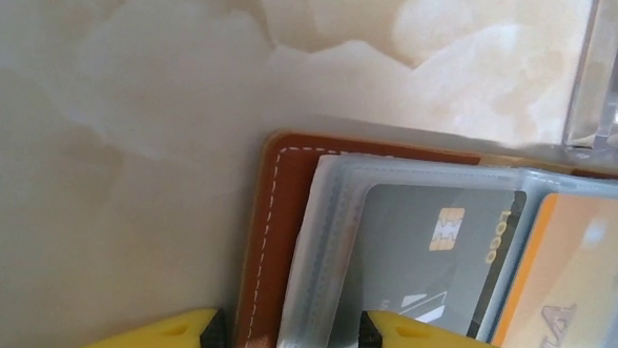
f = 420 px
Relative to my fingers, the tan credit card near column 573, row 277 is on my right.
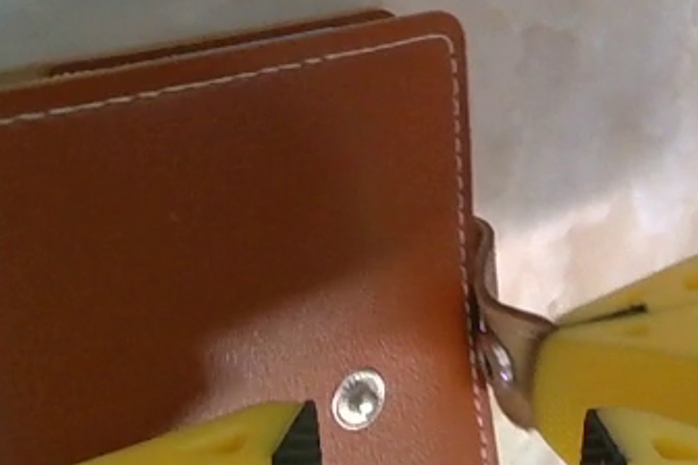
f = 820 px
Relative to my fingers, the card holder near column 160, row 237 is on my left.
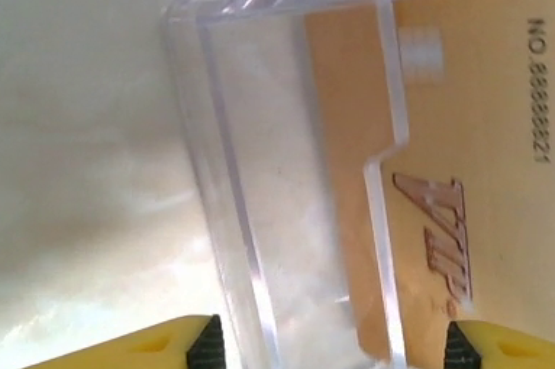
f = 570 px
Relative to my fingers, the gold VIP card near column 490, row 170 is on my right.
